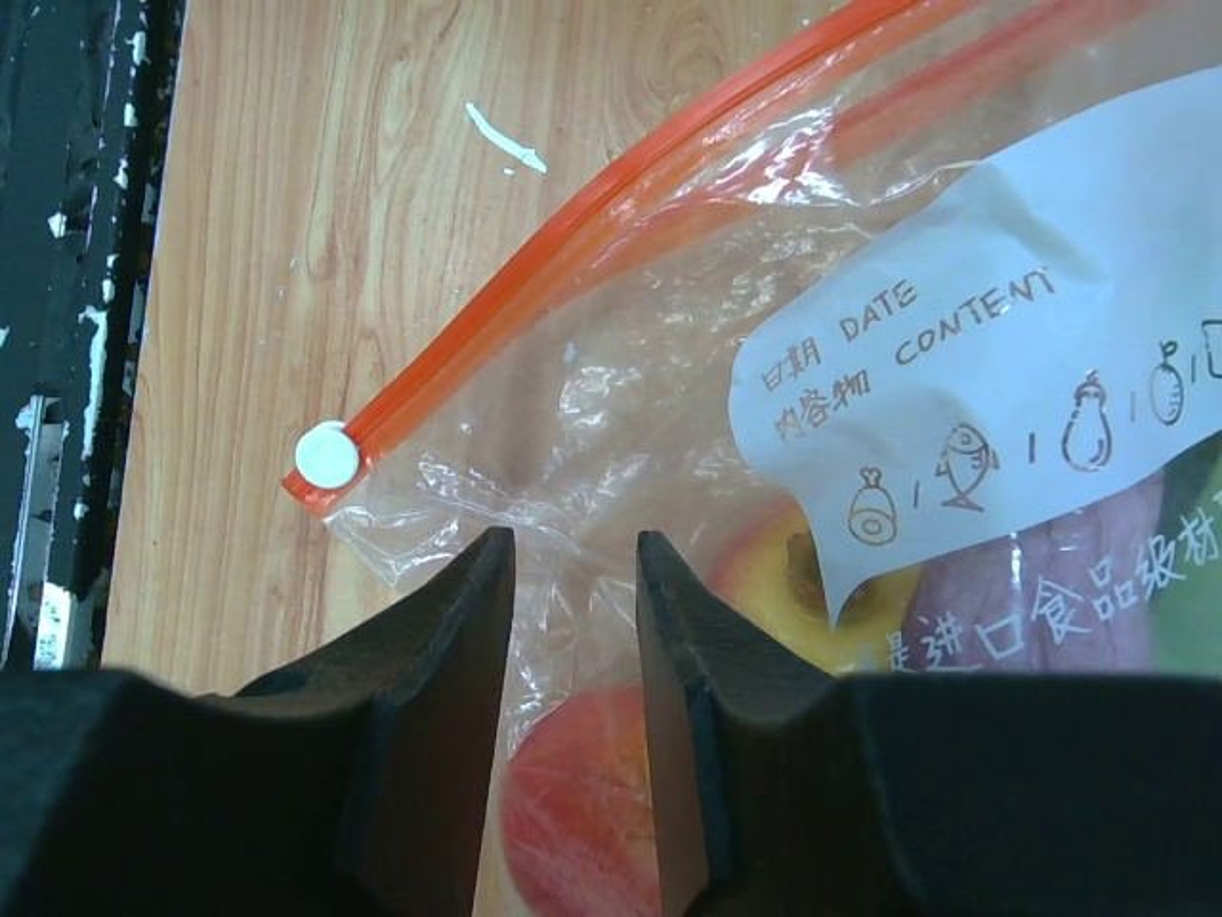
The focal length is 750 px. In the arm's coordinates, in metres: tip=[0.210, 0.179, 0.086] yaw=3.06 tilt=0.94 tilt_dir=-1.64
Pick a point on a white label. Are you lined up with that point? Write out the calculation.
White label: pixel (1012, 358)
Where the gripper would land if it went straight down: (587, 537)
Gap right in the image ≈ 0.065 m
Gap up in the image ≈ 0.029 m
Image right, in the arm's axes = (cos(yaw), sin(yaw)) = (cos(3.06), sin(3.06)) = (-0.997, 0.082)
Image up, in the arm's axes = (-sin(yaw), cos(yaw)) = (-0.082, -0.997)
Move = gap right × image right + gap up × image up = 0.065 × (-0.997, 0.082) + 0.029 × (-0.082, -0.997) = (-0.067, -0.024) m
New position = tip + move = (0.210, 0.179) + (-0.067, -0.024) = (0.143, 0.155) m
Length of the move = √((-0.067)² + (-0.024)²) = 0.071 m
Lined up (within 0.02 m)? 0.071 ≥ 0.02, so no
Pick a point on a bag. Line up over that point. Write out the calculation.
Bag: pixel (871, 335)
Where the gripper would land if it went straight down: (587, 537)
Gap right in the image ≈ 0.048 m
Gap up in the image ≈ 0.035 m
Image right, in the arm's axes = (cos(yaw), sin(yaw)) = (cos(3.06), sin(3.06)) = (-0.997, 0.082)
Image up, in the arm's axes = (-sin(yaw), cos(yaw)) = (-0.082, -0.997)
Move = gap right × image right + gap up × image up = 0.048 × (-0.997, 0.082) + 0.035 × (-0.082, -0.997) = (-0.051, -0.031) m
New position = tip + move = (0.210, 0.179) + (-0.051, -0.031) = (0.159, 0.148) m
Length of the move = √((-0.051)² + (-0.031)²) = 0.060 m
Lined up already (within 0.02 m)? 0.060 ≥ 0.02, so no
